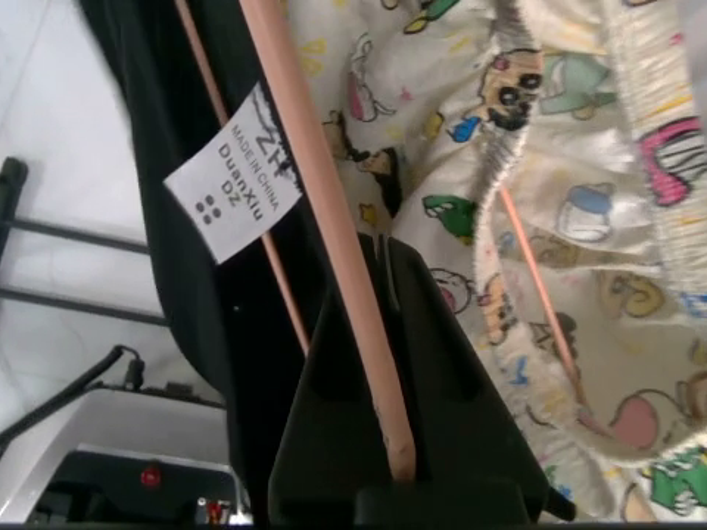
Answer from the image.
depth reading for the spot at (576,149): 19 cm
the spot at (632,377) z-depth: 21 cm
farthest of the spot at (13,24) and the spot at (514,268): the spot at (13,24)
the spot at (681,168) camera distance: 17 cm
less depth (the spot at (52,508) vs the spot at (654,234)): the spot at (654,234)
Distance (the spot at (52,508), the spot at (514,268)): 83 cm
